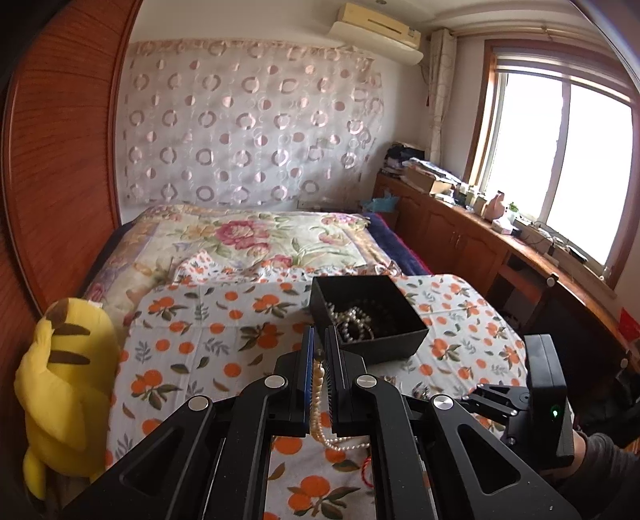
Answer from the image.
lens-to-spot at pixel [112, 226] distance (m) = 0.9
depth at the spot at pixel [491, 248] (m) = 1.2
closer: the spot at pixel [272, 122] or the spot at pixel [235, 423] = spot at pixel [235, 423]
the spot at pixel [339, 125] camera depth (m) = 1.9
the spot at pixel [421, 295] camera range (m) = 0.5
range to the spot at pixel [479, 235] (m) = 1.3
